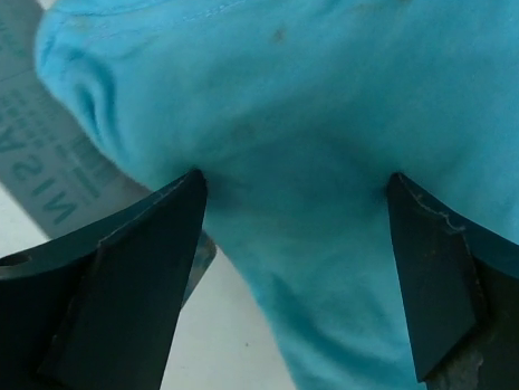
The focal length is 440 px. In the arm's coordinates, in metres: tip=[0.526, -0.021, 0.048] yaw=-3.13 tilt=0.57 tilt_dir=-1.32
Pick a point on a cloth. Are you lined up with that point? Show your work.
Cloth: pixel (299, 30)
Going straight down, the gripper lands at: (295, 183)
Error right in the image ≈ 0.003 m
Error up in the image ≈ 0.052 m
Image right, in the arm's axes = (cos(yaw), sin(yaw)) = (cos(-3.13), sin(-3.13)) = (-1.000, -0.012)
Image up, in the arm's axes = (-sin(yaw), cos(yaw)) = (0.012, -1.000)
Move = error right × image right + error up × image up = 0.003 × (-1.000, -0.012) + 0.052 × (0.012, -1.000) = (-0.002, -0.052) m
Goal = tip + move = (0.526, -0.021) + (-0.002, -0.052) = (0.524, -0.073) m
Length of the move = √((-0.002)² + (-0.052)²) = 0.052 m
Lined up (within 0.02 m)? 0.052 ≥ 0.02, so no
